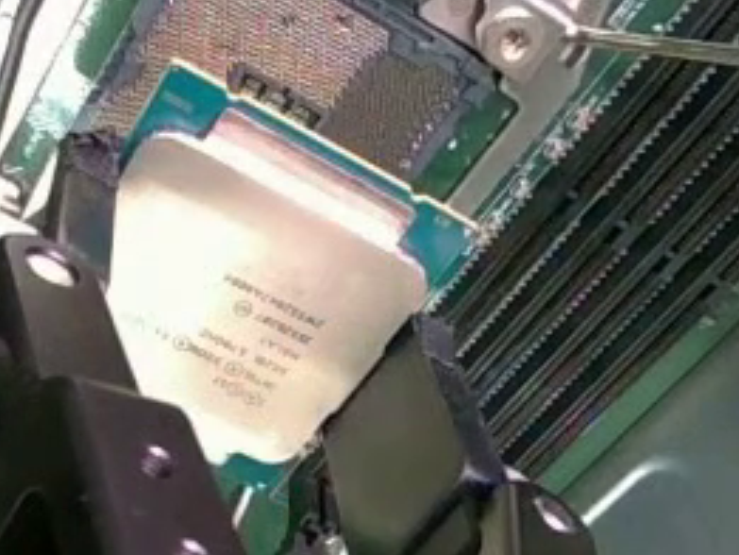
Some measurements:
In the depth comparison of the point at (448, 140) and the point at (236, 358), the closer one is the point at (236, 358).
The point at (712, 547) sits 0.192 m from the camera.
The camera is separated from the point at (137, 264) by 0.143 m.
